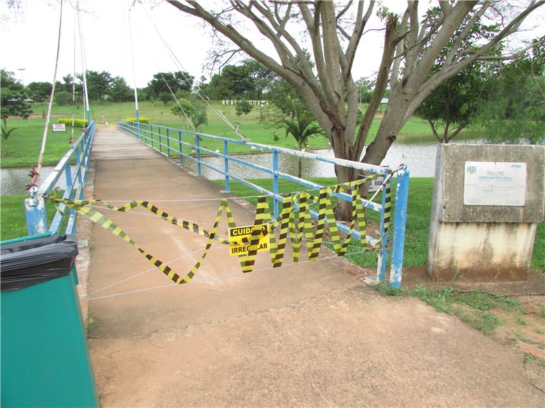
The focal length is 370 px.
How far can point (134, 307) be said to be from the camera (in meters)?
3.29

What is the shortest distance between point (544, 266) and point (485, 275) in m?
1.25

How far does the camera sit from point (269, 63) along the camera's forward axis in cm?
568

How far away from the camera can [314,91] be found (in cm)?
573

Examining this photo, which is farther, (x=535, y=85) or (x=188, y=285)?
(x=535, y=85)

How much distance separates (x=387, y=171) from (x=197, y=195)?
487cm

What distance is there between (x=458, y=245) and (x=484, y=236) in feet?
0.94

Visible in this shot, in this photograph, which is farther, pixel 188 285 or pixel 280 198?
pixel 280 198

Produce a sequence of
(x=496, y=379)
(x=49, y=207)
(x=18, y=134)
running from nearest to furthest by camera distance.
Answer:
(x=496, y=379)
(x=49, y=207)
(x=18, y=134)

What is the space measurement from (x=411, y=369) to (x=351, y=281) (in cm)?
131

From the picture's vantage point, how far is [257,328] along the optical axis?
294 cm

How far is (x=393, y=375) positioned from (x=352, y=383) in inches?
11.7

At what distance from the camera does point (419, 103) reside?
608 centimetres

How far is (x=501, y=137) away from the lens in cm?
911

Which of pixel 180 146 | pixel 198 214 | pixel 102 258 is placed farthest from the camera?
pixel 180 146

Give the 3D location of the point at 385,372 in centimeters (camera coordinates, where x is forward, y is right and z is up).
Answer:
(245, 75, -112)

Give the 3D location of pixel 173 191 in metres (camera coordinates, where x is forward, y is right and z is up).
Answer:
(7.87, -2.11, 0.27)

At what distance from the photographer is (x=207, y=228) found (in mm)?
5281

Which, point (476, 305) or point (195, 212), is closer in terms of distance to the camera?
point (476, 305)

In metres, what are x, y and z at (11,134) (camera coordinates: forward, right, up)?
(34.44, -24.39, 6.46)

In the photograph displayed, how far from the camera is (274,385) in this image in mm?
2338

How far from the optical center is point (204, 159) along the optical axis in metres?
20.8

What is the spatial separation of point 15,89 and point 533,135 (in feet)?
137
